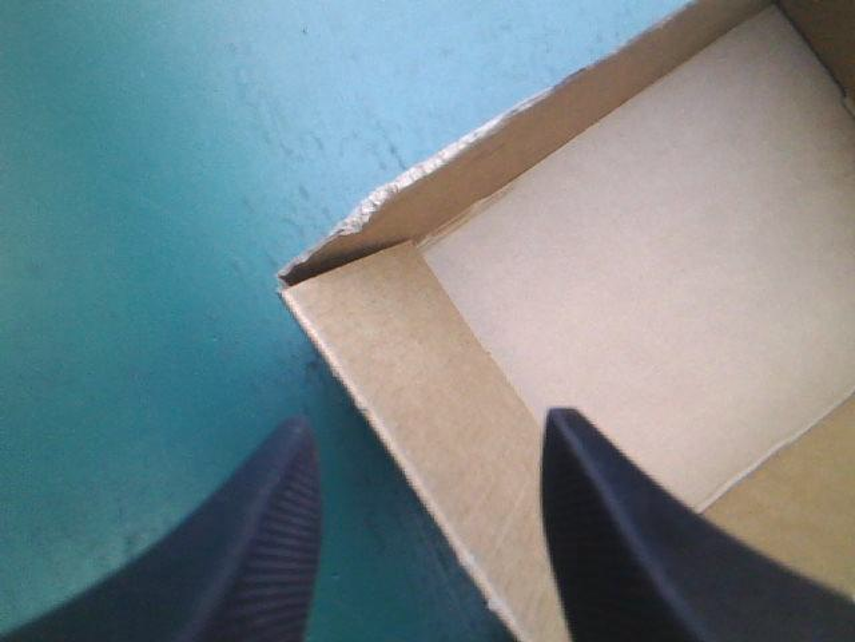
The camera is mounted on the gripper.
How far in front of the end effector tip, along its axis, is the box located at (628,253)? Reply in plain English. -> Measured along the approach axis, the fingertips are short of the box located at (628,253) by 7.9 inches.
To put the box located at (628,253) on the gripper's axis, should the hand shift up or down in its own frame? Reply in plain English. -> In the gripper's frame, pointing straight at the box located at (628,253) requires the gripper to move down.
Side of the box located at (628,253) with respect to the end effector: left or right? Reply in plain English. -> Compared with the jaws, the box located at (628,253) is off to the right.
